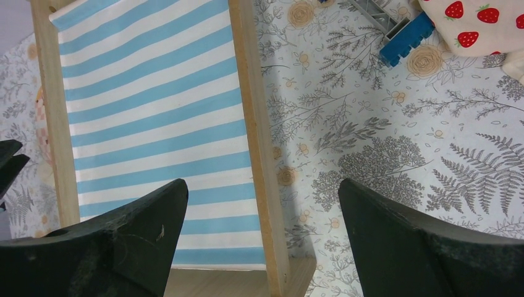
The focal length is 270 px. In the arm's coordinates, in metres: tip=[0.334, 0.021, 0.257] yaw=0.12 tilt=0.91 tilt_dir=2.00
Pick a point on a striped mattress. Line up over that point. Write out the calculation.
Striped mattress: at (153, 100)
Where the gripper would land: (329, 160)
Offset right in the picture ≈ -0.240 m
Offset up in the picture ≈ 0.088 m
Picture right, in the arm's axes = (cos(yaw), sin(yaw)) = (cos(0.12), sin(0.12)) = (0.993, 0.120)
Picture up, in the arm's axes = (-sin(yaw), cos(yaw)) = (-0.120, 0.993)
Move = offset right · picture right + offset up · picture up = -0.240 · (0.993, 0.120) + 0.088 · (-0.120, 0.993) = (-0.249, 0.059) m
Target = tip + move = (0.334, 0.021) + (-0.249, 0.059) = (0.085, 0.080) m
Length of the move = √((-0.249)² + 0.059²) = 0.256 m
Lined up before moving (within 0.02 m)? 0.256 ≥ 0.02, so no
